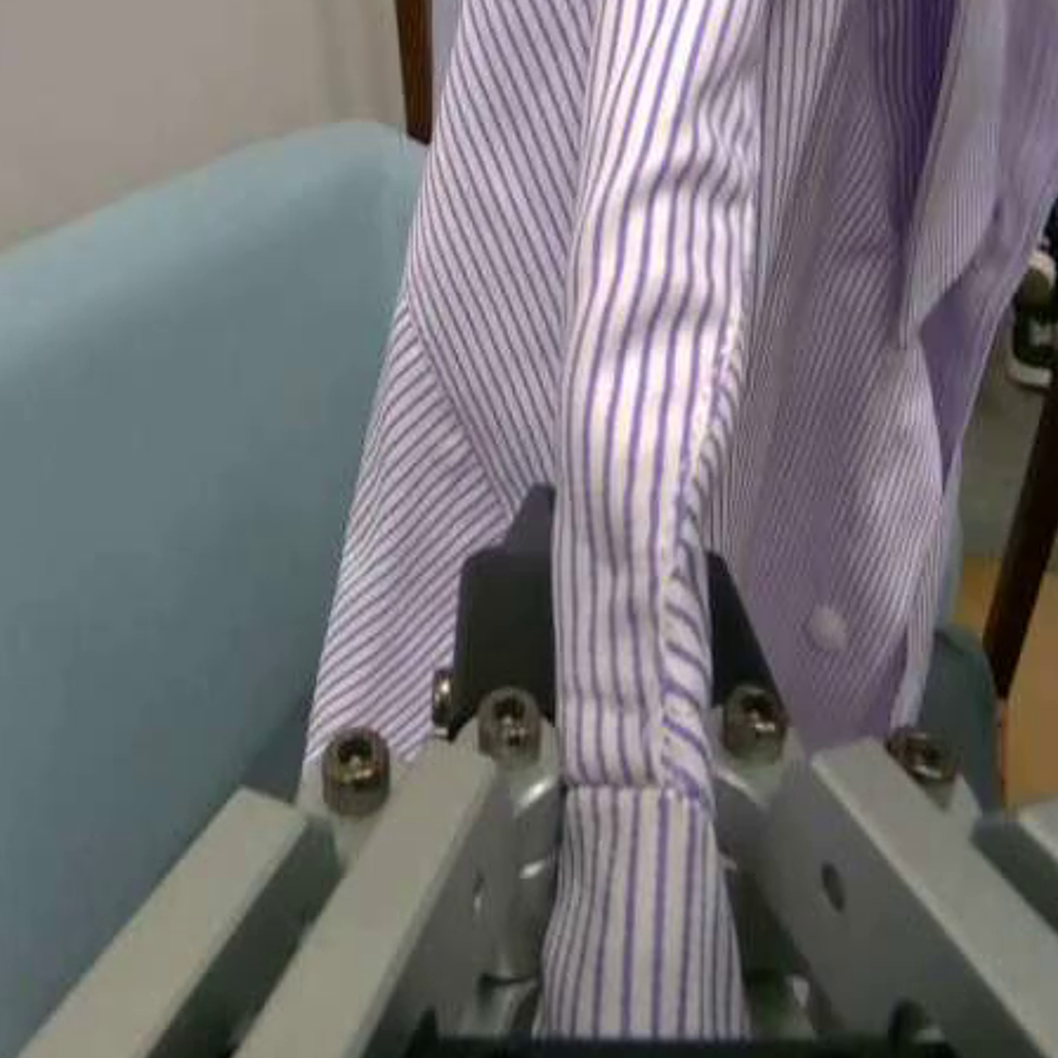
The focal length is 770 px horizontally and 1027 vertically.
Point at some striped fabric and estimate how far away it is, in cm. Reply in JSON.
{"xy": [733, 206], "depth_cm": 10.9}
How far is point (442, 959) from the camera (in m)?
0.07
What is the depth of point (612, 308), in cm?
10.6
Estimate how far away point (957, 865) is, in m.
0.07
